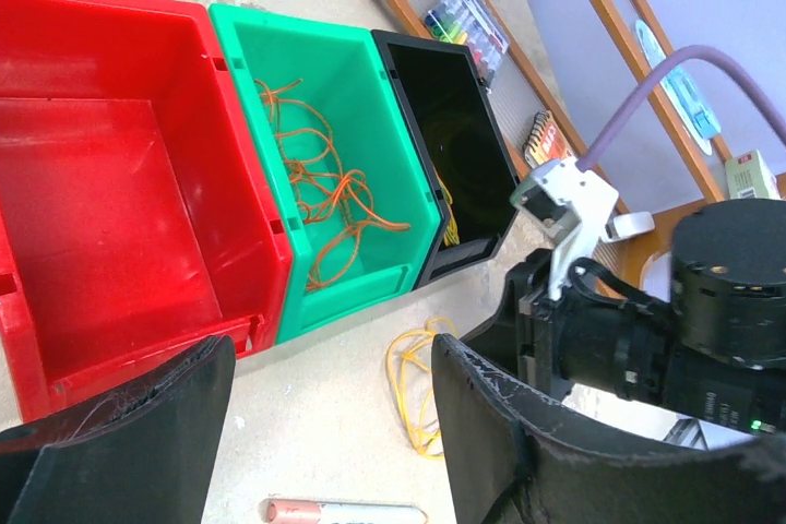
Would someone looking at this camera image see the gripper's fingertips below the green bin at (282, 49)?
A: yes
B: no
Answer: A
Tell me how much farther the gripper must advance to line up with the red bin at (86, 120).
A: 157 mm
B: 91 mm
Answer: A
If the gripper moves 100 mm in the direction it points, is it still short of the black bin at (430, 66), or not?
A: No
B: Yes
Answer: B
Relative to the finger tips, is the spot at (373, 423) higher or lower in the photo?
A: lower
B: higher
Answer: A
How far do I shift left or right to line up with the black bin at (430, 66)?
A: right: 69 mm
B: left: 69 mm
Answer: A
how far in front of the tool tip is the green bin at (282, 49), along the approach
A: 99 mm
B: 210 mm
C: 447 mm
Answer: B
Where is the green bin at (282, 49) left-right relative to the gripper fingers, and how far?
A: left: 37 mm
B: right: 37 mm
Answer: A
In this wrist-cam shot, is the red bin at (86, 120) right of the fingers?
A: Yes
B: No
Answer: B
